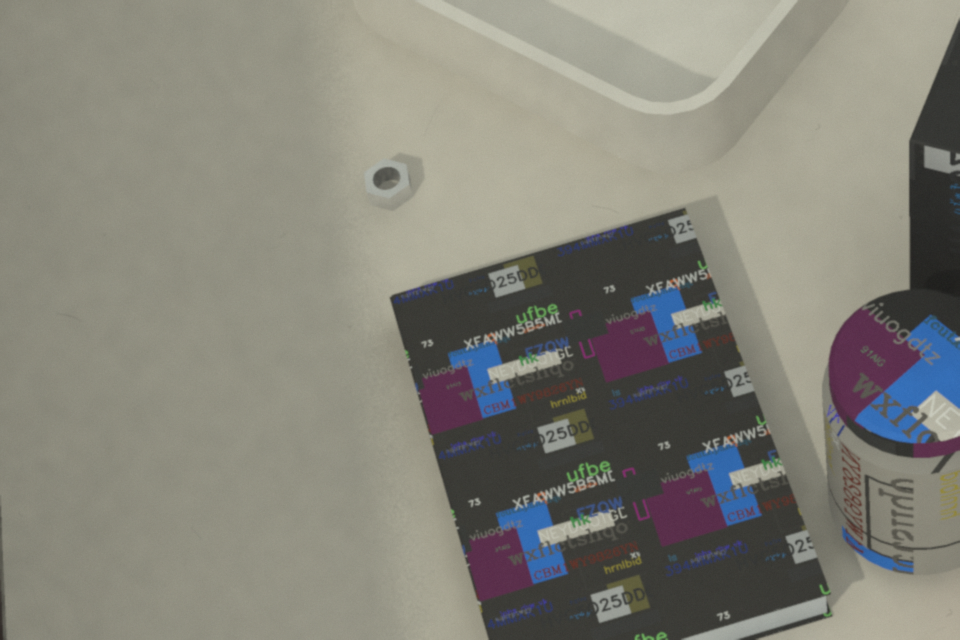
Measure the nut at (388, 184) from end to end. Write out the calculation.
True size ~ 2.4 cm
Opposite edges: (384, 159), (392, 210)
Apparent size = sqrt((392 - 384)**2 + (210 - 159)**2) = 52 px
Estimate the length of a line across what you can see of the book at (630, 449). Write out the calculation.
True size ~ 13.1 cm
Opposite edges: (449, 504), (761, 411)
Apparent size = sqrt((761 - 449)**2 + (504 - 411)**2) = 326 px
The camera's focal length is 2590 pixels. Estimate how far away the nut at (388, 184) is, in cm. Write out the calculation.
Distance from the camera = focal length * true size / apparent size = 2590 * 2.4 / 52 = 119.5 cm
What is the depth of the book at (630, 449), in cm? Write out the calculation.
Distance from the camera = focal length * true size / apparent size = 2590 * 13.1 / 326 = 104.1 cm
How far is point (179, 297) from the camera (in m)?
1.140
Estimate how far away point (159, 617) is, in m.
1.056
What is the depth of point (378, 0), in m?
1.177
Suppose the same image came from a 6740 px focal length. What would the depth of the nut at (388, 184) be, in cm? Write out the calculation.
Distance from the camera = focal length * true size / apparent size = 6740 * 2.4 / 52 = 311.1 cm
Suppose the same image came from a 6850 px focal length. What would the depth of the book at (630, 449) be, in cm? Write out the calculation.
Distance from the camera = focal length * true size / apparent size = 6850 * 13.1 / 326 = 275.3 cm
